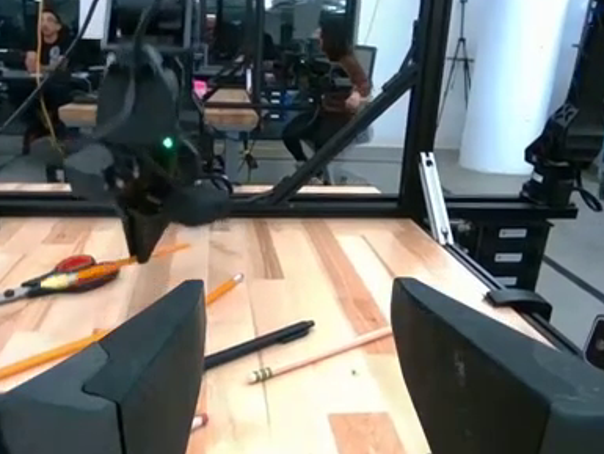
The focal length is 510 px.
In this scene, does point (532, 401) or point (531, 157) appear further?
point (531, 157)

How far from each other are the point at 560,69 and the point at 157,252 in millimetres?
4418

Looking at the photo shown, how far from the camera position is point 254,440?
34.9 cm

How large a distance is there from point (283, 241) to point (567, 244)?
3.226 m

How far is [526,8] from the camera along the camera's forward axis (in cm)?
392.2

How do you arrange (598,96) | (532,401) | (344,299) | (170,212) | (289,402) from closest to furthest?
(532,401) → (289,402) → (170,212) → (344,299) → (598,96)

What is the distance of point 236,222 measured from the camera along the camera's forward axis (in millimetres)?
767

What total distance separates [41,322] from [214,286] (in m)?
0.181

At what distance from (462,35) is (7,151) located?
148.85 inches

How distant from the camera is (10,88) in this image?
11.296ft

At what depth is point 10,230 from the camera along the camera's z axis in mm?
671

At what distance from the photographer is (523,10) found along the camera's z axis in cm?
392.8

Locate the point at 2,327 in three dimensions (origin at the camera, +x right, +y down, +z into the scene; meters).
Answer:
(-0.278, 0.093, 0.448)

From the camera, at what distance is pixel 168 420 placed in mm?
76

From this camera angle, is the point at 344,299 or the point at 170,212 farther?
the point at 344,299

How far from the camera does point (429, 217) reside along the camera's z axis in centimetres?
77.8

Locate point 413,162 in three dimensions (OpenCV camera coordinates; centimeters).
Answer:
(17.2, -10.1, 81.0)

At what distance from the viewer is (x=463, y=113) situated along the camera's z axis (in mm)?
4540

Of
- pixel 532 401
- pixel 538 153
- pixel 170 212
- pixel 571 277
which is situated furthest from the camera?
pixel 571 277

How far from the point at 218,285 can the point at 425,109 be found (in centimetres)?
43.0

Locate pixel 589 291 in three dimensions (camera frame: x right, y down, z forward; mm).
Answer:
(1413, 316, 2639)

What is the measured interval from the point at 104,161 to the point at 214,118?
1664mm

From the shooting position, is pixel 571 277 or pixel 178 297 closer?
pixel 178 297
